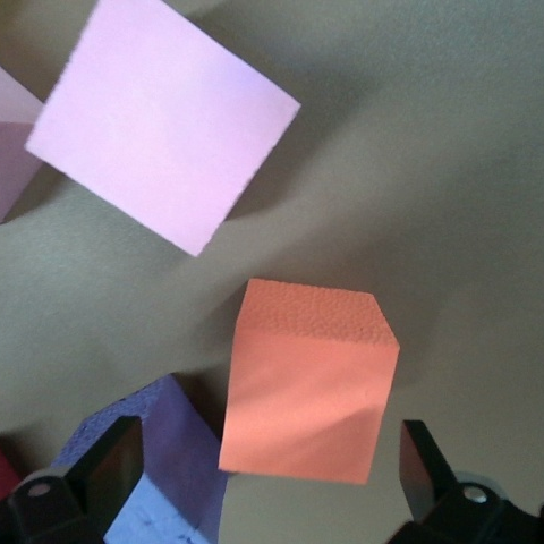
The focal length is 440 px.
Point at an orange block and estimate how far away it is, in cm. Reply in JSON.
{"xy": [307, 385], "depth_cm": 16.0}
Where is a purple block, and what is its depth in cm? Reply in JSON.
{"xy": [160, 465], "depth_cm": 18.4}
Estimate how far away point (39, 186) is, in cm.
19.6
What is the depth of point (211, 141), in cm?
13.4
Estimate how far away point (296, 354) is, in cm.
15.7
